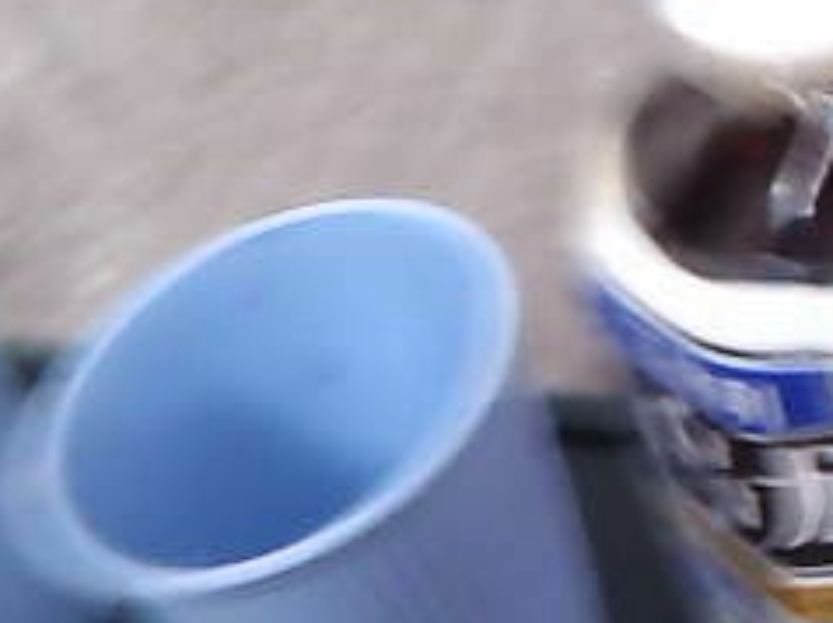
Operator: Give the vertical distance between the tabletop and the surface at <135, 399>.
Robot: 9.4 cm
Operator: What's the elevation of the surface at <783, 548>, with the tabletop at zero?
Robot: 13.5 cm
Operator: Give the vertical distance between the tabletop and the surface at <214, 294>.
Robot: 9.9 cm
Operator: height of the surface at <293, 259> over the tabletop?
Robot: 9.8 cm
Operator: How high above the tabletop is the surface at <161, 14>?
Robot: 0.0 cm
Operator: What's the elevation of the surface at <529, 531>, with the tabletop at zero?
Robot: 7.5 cm
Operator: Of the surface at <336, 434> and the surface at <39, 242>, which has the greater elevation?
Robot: The surface at <336, 434>
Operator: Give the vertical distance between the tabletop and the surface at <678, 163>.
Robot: 17.4 cm
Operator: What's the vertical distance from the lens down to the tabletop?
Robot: 27.7 cm
